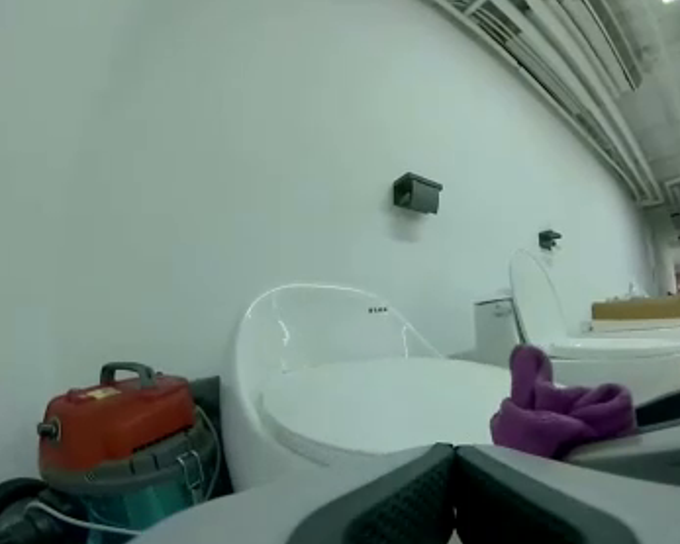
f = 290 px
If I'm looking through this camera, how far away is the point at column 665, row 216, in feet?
10.3 ft.
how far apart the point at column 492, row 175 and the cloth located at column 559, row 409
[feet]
5.5 ft.
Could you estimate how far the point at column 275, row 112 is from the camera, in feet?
3.4 ft.
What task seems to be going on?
Cleaning a toilet
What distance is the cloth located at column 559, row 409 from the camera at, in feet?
0.4 ft.
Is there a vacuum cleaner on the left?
Yes, there is.
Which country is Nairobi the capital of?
Kenya
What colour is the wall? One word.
White
